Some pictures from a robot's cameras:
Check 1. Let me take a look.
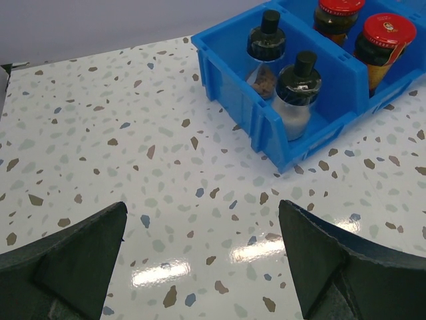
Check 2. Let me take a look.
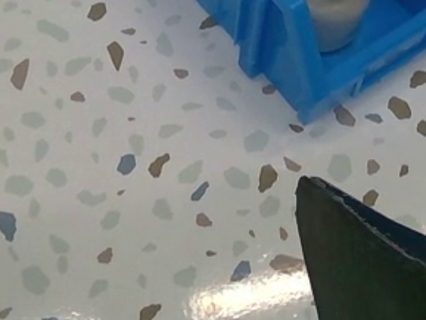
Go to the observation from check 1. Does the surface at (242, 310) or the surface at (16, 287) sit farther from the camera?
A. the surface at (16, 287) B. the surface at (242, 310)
B
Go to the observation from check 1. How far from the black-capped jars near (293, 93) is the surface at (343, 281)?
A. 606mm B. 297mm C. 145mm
B
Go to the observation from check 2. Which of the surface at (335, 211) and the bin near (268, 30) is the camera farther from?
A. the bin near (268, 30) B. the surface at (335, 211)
A
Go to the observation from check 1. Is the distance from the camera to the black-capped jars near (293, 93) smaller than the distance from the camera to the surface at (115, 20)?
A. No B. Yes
B
